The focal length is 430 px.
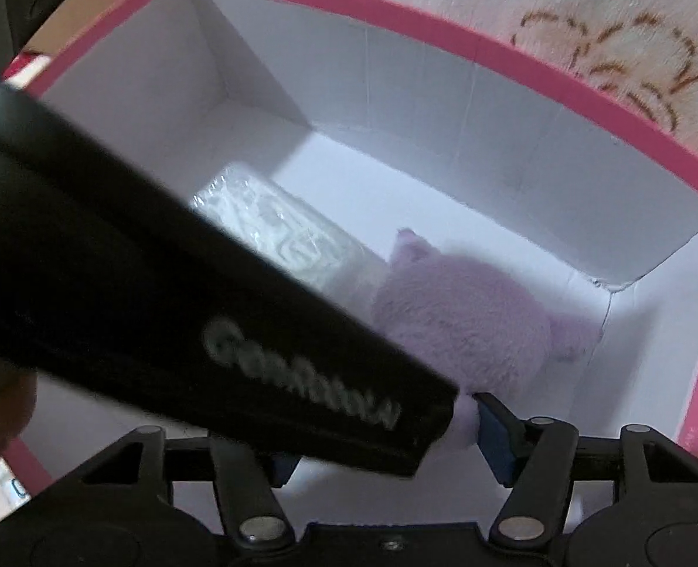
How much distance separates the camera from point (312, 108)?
0.23 metres

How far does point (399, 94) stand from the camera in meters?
0.18

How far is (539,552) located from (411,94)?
17.7cm

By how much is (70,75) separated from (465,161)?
0.652ft

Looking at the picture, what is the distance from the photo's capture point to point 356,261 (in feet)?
0.62

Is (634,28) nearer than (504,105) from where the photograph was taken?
Yes

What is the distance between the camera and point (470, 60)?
0.14 metres

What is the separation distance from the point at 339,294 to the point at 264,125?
0.438 feet

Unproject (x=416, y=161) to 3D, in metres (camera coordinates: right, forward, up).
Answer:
(0.034, 0.219, 0.063)

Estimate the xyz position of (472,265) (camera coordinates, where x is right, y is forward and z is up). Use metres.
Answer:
(0.040, 0.137, 0.006)

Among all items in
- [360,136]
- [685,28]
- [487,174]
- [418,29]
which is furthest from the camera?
[360,136]

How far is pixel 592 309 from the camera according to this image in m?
0.20

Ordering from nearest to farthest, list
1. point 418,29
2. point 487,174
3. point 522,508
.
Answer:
1. point 522,508
2. point 418,29
3. point 487,174

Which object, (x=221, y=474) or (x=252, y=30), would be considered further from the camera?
(x=252, y=30)

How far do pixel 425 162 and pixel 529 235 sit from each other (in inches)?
2.57

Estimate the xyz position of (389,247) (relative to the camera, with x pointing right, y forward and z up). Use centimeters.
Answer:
(2.0, 21.9, 1.8)

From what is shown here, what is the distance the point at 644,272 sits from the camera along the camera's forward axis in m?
0.17

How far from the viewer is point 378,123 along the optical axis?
0.21 metres

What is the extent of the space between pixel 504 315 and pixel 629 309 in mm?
93

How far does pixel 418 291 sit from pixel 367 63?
4.26 inches

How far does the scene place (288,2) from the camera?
0.17 meters

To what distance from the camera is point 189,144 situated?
0.835 feet

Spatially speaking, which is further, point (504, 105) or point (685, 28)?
point (504, 105)
